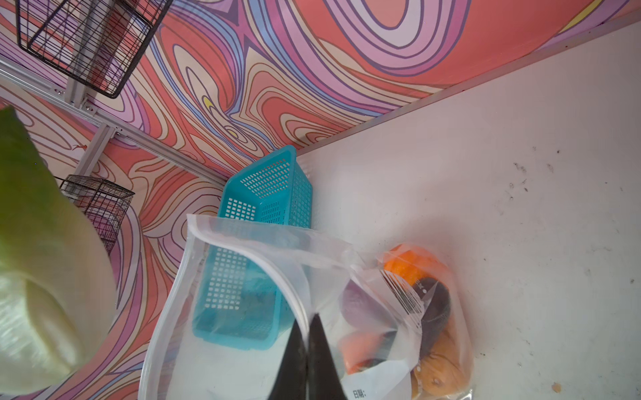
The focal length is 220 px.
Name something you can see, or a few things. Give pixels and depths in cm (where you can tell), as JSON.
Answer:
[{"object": "zipper", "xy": [256, 254]}, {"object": "carrot", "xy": [361, 346]}, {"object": "orange pumpkin", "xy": [406, 263], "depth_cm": 25.9}, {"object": "dark eggplant", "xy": [436, 304]}, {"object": "purple onion", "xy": [357, 297]}]

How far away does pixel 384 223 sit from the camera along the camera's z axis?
15.27 inches

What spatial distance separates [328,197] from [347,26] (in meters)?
0.293

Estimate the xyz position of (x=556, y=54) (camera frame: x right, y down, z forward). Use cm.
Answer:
(34.9, -19.0, 31.5)

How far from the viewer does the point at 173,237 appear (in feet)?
2.478

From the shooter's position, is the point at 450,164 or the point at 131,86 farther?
the point at 131,86

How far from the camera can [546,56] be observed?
32.8 cm

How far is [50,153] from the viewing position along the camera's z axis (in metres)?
0.573

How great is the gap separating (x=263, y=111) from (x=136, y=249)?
0.548 metres

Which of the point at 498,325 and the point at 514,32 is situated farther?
the point at 514,32

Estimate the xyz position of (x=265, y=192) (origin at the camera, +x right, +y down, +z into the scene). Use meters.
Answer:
(-0.117, -0.017, 0.615)

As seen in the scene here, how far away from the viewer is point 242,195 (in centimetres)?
62.0

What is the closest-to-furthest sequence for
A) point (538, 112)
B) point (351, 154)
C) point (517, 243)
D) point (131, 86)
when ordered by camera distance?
point (517, 243) < point (538, 112) < point (351, 154) < point (131, 86)

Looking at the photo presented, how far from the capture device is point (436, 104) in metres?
0.408

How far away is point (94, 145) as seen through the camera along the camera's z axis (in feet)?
2.042

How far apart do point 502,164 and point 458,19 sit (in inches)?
8.36

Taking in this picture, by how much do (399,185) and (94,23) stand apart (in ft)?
1.950

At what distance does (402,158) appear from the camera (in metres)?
0.414
